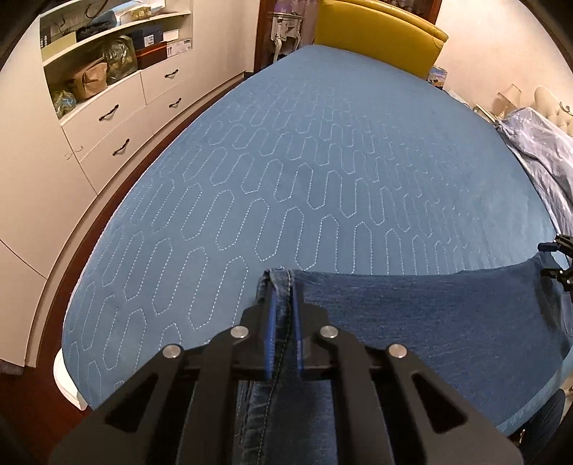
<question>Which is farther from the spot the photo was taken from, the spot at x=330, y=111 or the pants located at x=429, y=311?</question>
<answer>the spot at x=330, y=111</answer>
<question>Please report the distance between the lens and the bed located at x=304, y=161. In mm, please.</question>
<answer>~262 millimetres</answer>
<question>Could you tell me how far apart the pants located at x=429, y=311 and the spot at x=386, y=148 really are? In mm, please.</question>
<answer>~265 millimetres</answer>
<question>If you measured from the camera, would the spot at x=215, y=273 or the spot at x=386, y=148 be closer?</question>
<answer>the spot at x=215, y=273</answer>
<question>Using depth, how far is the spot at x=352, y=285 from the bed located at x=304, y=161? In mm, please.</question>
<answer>~166 millimetres</answer>
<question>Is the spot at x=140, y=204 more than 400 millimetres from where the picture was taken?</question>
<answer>no</answer>
